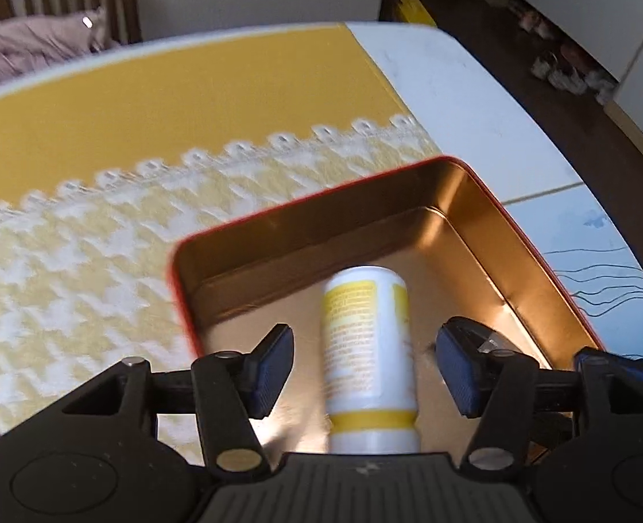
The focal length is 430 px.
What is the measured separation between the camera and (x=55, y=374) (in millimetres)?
226

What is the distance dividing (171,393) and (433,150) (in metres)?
0.304

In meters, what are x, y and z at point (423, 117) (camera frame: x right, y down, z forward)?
(0.091, -0.130, 0.368)

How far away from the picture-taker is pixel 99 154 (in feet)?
1.032

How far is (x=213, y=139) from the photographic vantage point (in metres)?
0.329

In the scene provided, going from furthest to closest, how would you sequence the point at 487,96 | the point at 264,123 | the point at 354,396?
the point at 487,96, the point at 264,123, the point at 354,396

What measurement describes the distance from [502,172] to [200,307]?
0.266 meters

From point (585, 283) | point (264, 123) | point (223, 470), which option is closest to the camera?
point (223, 470)

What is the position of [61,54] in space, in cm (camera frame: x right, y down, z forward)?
(-52.2, -38.7, 65.7)

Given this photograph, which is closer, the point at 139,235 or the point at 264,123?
the point at 139,235

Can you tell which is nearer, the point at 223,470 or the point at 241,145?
the point at 223,470

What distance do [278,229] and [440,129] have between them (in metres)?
0.205

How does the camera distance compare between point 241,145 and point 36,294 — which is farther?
point 241,145

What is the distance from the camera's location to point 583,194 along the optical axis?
0.335m

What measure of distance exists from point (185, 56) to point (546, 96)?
70.45 inches

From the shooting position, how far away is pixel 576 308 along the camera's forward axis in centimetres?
20.3

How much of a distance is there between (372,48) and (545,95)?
1.638 m

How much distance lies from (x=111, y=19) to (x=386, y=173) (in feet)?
2.791

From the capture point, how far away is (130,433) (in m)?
0.068

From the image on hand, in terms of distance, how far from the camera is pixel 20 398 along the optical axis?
215mm

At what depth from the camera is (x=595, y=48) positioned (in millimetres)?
1546

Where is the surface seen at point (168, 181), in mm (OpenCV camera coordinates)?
(-116, -58, 305)

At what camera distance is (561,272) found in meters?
0.291
